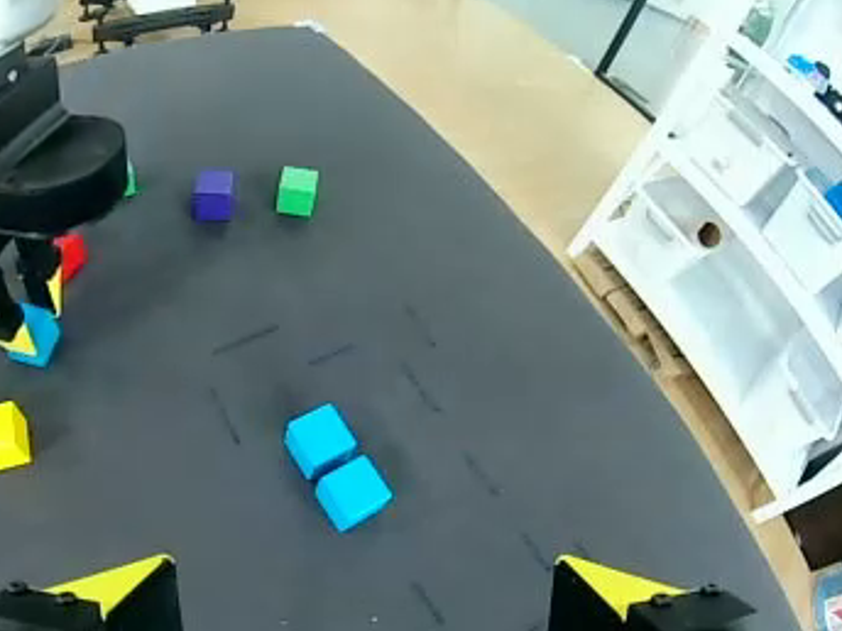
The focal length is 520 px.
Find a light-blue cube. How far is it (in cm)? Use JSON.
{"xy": [353, 492], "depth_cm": 28.7}
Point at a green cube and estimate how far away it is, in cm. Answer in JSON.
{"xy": [299, 182], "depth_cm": 40.4}
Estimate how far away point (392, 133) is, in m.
0.52
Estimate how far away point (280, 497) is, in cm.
30.4
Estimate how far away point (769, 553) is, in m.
1.29
